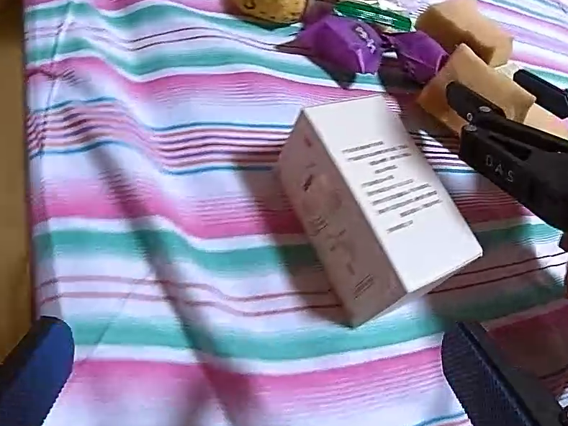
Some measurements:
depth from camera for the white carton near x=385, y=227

The depth is 17.6 centimeters.

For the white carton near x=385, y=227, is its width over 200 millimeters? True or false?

False.

